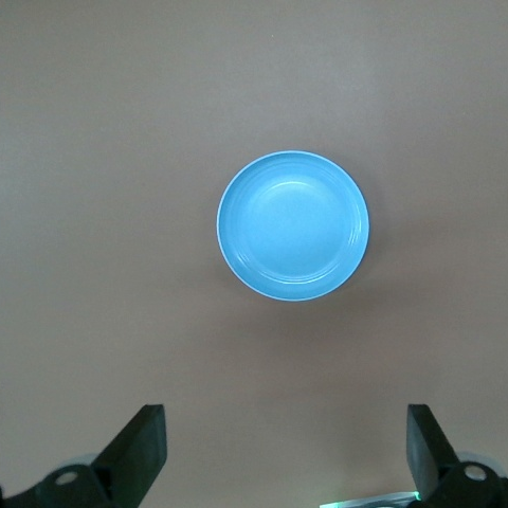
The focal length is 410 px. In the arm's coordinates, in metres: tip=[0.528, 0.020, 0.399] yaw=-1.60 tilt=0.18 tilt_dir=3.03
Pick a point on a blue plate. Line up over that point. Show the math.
Blue plate: at (294, 224)
Going straight down, the gripper lands at: (310, 226)
Offset right in the image ~ -0.020 m
Offset up in the image ~ 0.003 m
Image right, in the arm's axes = (cos(yaw), sin(yaw)) = (cos(-1.60), sin(-1.60)) = (-0.029, -1.000)
Image up, in the arm's axes = (-sin(yaw), cos(yaw)) = (1.000, -0.029)
Move = offset right * image right + offset up * image up = -0.020 * (-0.029, -1.000) + 0.003 * (1.000, -0.029) = (0.004, 0.020) m
Goal = tip + move = (0.528, 0.020) + (0.004, 0.020) = (0.532, 0.040) m
Distance to move = sqrt(0.004**2 + 0.020**2) = 0.02040 m
Lined up already (within 0.02 m)? 0.02040 >= 0.02, so no
